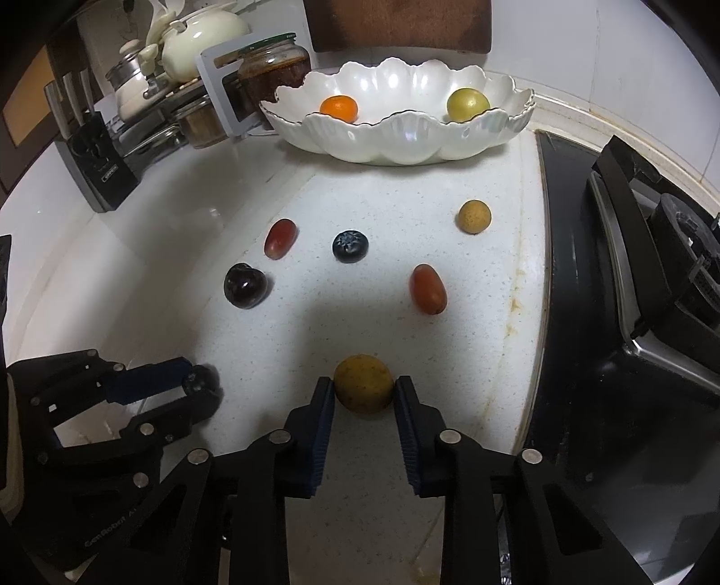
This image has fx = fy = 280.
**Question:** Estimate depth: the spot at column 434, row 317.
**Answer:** It's roughly 5.7 in from the lens.

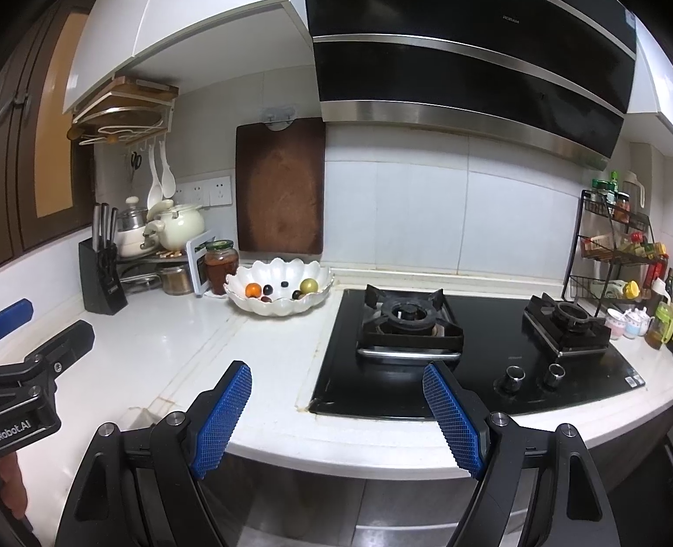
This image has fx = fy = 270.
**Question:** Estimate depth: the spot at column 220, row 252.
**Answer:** It's roughly 27.2 in from the lens.

